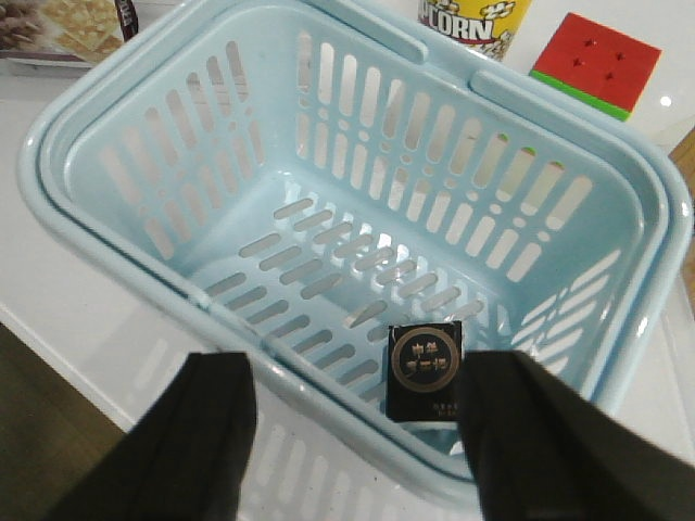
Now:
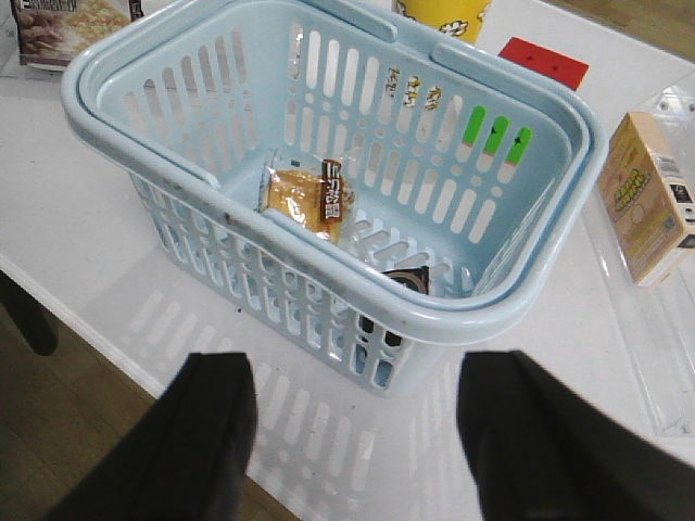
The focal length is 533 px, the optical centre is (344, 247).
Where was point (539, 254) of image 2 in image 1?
[603, 398]
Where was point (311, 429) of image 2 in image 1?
[329, 505]
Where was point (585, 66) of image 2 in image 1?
[657, 52]
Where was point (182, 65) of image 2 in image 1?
[169, 101]
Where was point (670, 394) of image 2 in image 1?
out of view
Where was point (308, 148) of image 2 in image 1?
[324, 164]
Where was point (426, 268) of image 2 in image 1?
[458, 323]
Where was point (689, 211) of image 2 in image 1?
out of view
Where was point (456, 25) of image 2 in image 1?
[501, 6]
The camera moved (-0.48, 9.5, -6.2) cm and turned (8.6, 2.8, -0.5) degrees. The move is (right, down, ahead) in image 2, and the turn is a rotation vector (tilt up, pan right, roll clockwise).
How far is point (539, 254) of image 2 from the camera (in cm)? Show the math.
Match in image 1: (603, 398)
Lens distortion: small
Corrected for the turn = (603, 398) rotated by (-8.6, -2.8, 0.5) degrees = (583, 487)
Parallax in y = 487 - 254 = 233 px
Pixels from centre = 487 - 247 = 240 px
Depth = (focal length × move down - pixels from centre × move ahead) / parallax = (533 × 9.5 - 240 × (-6.2)) / 233 = (5063.5 - (-1488)) / 233 = 6551.5 / 233 = 28.1 cm
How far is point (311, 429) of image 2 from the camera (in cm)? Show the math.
Match in image 1: (329, 505)
Lens distortion: small
Corrected for the turn = (329, 505) rotated by (-8.6, -2.8, 0.5) degrees = (297, 613)
Parallax in y = 613 - 429 = 184 px
Pixels from centre = 613 - 247 = 366 px
Depth = (focal length × move down - pixels from centre × move ahead) / parallax = (533 × 9.5 - 366 × (-6.2)) / 184 = (5063.5 - (-2269.2)) / 184 = 7332.7 / 184 = 39.9 cm
